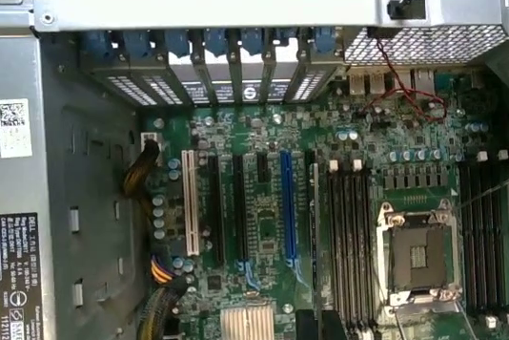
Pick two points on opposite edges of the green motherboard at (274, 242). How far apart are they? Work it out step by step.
Actual size: about 27.5 cm
Opposite edges: (153, 252), (462, 228)
Size in the image = sqrt((462 - 153)^2 + (252 - 228)^2) = 310 px
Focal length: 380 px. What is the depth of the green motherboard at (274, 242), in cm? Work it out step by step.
Distance = focal length * actual size / size in the image = 380 * 27.5 / 310 = 33.7 cm
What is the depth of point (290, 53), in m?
0.22
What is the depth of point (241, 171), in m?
0.32
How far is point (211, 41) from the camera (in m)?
0.20
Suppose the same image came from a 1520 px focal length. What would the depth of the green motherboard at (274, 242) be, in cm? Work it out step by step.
Distance = focal length * actual size / size in the image = 1520 * 27.5 / 310 = 134.8 cm
